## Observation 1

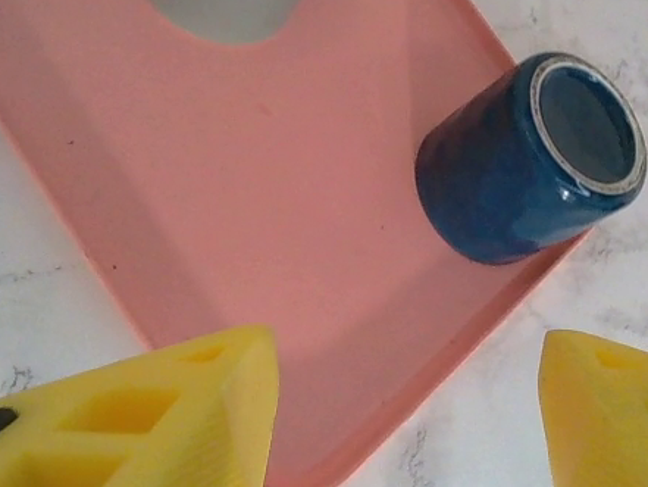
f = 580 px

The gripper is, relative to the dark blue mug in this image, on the left.
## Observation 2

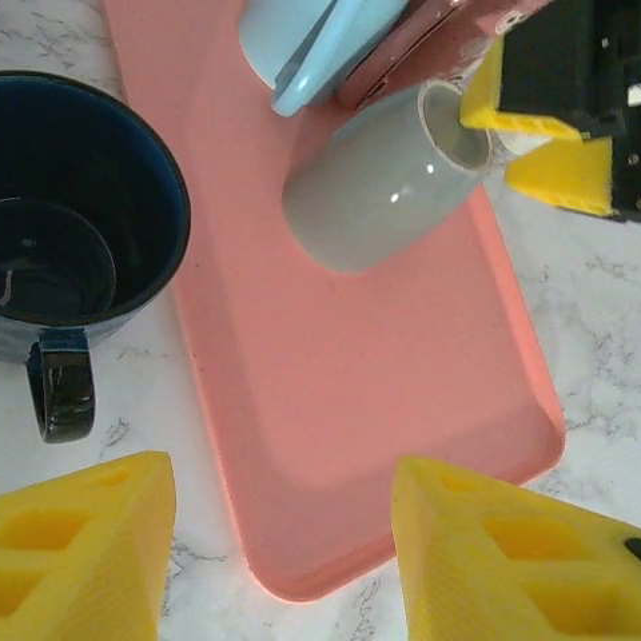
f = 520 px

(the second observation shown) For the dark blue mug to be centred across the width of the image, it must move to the right.
